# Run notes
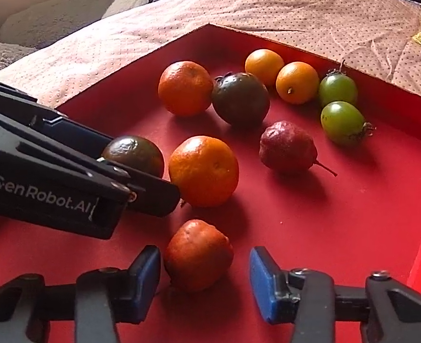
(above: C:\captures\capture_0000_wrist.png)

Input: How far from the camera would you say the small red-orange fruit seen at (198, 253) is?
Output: About 13.4 cm.
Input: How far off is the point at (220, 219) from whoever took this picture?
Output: About 19.9 cm.
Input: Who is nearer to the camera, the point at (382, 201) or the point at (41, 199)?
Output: The point at (41, 199).
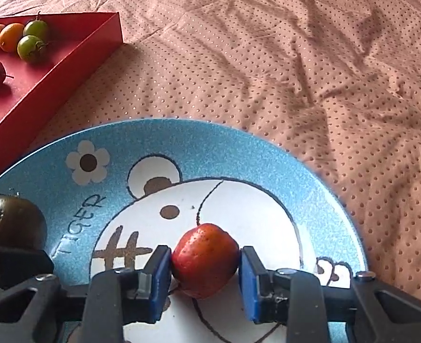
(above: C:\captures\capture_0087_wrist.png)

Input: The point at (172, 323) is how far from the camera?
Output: About 14.9 cm.
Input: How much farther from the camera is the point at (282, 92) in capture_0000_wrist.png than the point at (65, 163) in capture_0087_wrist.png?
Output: 5.6 cm.
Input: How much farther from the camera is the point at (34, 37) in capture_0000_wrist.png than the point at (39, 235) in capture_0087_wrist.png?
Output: 74.5 cm.
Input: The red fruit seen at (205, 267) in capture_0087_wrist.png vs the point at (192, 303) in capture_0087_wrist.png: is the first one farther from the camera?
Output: No.
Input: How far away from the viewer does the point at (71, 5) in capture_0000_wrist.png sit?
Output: About 98.4 cm.
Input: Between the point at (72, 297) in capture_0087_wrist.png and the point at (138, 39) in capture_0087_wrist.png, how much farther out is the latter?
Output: About 24.5 cm.
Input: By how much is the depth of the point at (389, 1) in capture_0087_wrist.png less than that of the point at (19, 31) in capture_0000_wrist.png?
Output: 54.8 cm.
